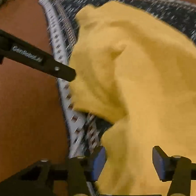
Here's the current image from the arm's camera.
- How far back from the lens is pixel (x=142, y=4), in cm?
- ~36.6 centimeters
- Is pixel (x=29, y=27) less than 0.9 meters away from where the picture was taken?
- Yep
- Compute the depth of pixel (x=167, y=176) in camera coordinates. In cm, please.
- ~8.0 centimeters
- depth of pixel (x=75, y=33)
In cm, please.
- ~36.1 centimeters
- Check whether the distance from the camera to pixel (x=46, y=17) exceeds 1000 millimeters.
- Nope
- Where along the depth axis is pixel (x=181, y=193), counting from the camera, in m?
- ~0.051 meters
